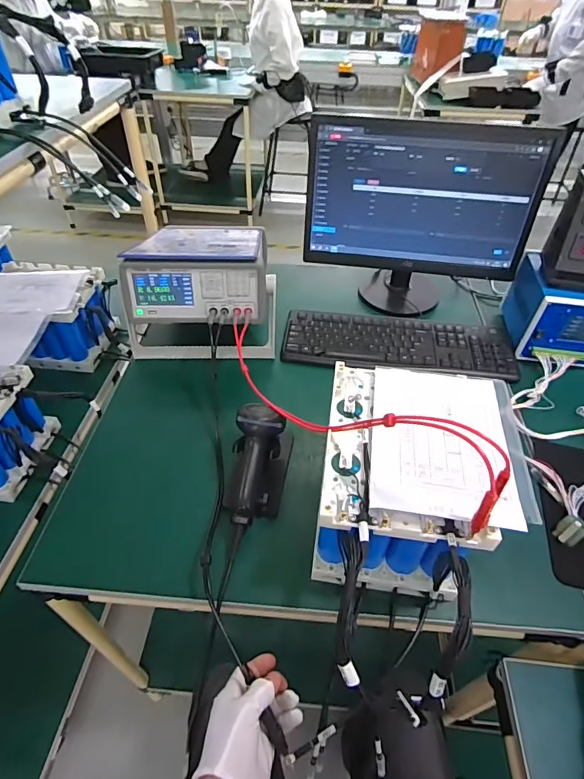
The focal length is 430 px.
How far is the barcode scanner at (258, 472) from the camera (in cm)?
61.0
